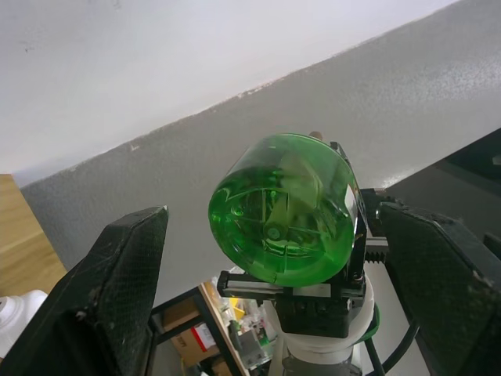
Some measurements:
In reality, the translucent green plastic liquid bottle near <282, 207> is 4.3 cm wide.
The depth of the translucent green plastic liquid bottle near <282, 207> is 8.7 cm.
